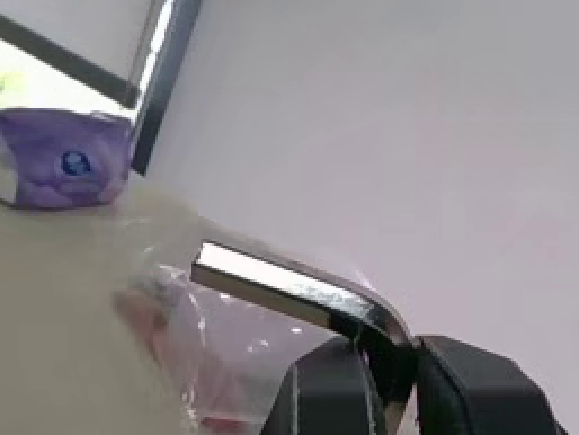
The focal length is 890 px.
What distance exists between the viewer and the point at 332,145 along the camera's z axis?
0.84 metres

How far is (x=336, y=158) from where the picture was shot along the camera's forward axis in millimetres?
841

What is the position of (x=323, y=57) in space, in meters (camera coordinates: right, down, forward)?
(0.031, -0.146, 0.846)

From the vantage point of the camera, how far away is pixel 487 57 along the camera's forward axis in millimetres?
770

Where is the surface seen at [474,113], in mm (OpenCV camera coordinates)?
(157, -86, 776)

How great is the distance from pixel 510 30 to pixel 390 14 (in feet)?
0.36

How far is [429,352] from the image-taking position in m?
0.09

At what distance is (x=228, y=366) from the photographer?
0.52 metres

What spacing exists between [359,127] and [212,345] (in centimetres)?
35.6

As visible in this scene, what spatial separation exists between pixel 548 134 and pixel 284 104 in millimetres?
252

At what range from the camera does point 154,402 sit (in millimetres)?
482

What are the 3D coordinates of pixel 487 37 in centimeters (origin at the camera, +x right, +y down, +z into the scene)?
(16.5, -14.9, 77.0)

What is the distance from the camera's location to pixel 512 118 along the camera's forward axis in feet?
2.49

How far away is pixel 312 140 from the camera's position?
33.59 inches

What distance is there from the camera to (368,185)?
825 millimetres
